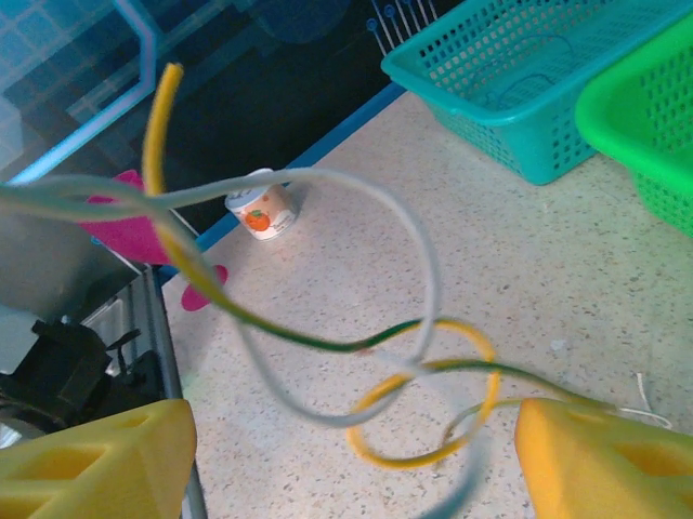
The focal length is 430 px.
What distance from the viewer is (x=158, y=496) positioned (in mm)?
79

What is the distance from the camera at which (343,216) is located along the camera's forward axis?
51.0 centimetres

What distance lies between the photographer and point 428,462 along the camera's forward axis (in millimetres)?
276

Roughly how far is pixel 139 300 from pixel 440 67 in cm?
52.5

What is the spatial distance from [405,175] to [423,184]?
37mm

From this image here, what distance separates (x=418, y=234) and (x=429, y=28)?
250 millimetres

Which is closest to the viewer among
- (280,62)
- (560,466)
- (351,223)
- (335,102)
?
(560,466)

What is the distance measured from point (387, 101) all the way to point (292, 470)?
569 millimetres

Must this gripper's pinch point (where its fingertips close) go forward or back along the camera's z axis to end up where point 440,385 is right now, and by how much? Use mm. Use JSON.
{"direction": "forward", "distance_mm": 215}

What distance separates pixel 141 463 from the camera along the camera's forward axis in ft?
0.238

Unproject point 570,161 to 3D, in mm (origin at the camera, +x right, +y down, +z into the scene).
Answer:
(194, -89, 367)

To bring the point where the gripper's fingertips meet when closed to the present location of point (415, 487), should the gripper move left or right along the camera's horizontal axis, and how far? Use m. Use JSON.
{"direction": "right", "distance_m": 0.042}

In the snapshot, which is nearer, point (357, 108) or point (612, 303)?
point (612, 303)

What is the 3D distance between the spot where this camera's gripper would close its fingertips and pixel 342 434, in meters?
0.246

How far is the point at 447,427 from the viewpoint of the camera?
0.935 ft

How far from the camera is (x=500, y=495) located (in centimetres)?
24.4

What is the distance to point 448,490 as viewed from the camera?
10.20 inches

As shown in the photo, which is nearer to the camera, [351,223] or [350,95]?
[351,223]

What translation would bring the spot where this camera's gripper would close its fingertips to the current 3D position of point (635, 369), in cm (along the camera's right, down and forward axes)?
(17.2, 2.9, 16.0)

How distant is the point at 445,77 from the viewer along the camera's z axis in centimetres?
51.0

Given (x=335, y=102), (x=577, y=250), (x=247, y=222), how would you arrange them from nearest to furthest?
1. (x=577, y=250)
2. (x=247, y=222)
3. (x=335, y=102)

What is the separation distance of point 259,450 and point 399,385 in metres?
0.132

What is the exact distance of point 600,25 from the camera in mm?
503

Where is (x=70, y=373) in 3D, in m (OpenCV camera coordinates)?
(-0.222, 0.088, 0.337)

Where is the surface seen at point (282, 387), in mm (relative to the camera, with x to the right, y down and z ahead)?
(-59, 111, 380)

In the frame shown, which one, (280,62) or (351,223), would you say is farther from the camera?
(280,62)

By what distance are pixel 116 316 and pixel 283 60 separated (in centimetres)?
45.6
